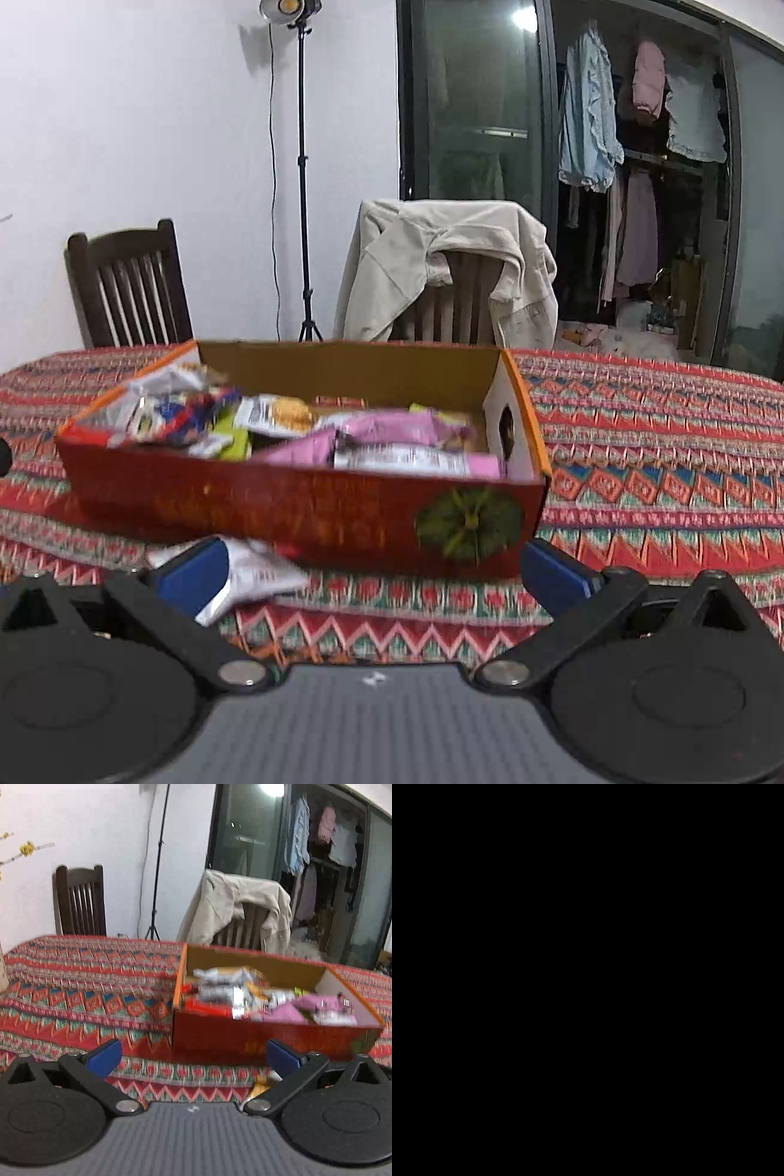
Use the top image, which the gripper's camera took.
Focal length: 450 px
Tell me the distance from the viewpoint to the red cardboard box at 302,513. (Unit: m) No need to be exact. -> 0.24 meters
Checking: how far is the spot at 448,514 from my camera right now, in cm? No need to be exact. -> 23 centimeters
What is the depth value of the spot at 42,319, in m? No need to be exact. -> 0.68 meters
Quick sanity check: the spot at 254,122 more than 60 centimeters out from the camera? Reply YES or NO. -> YES
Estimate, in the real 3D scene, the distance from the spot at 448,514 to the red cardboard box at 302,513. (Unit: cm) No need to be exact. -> 8 centimeters
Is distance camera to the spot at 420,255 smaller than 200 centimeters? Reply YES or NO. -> YES
